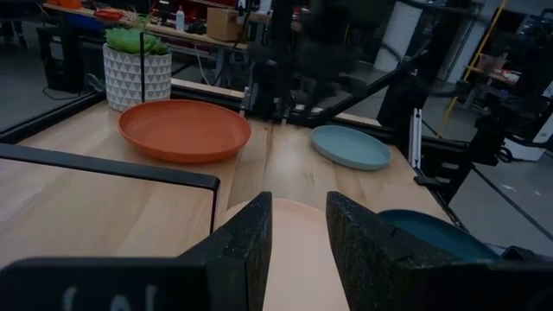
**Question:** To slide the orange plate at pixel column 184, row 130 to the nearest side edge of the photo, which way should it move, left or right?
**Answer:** Left

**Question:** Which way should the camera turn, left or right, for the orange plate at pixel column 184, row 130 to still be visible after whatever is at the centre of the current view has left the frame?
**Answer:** Left

